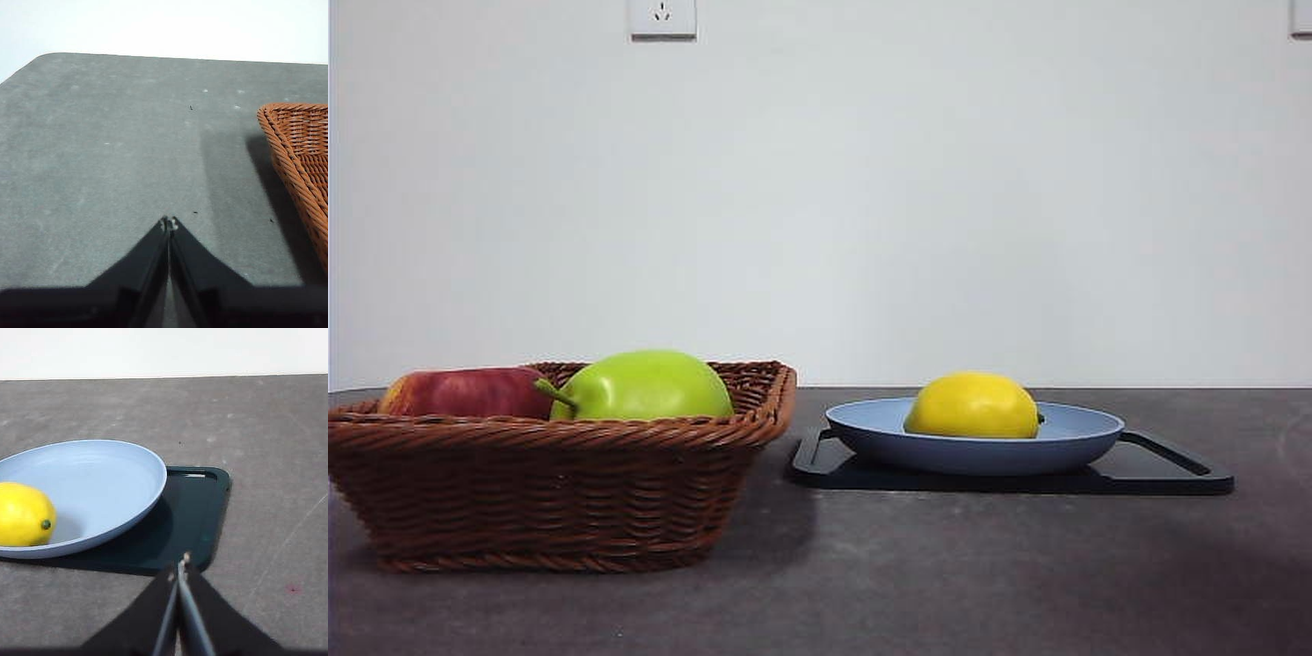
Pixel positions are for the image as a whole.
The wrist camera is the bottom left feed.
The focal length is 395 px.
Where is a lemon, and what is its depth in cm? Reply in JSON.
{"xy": [11, 515], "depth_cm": 30.1}
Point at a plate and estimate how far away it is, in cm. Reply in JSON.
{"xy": [101, 485], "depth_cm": 41.2}
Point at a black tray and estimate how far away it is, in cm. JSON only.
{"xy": [184, 518], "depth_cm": 36.1}
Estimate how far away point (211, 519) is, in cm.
35.2
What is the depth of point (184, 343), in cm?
72.5
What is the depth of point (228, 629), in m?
0.09
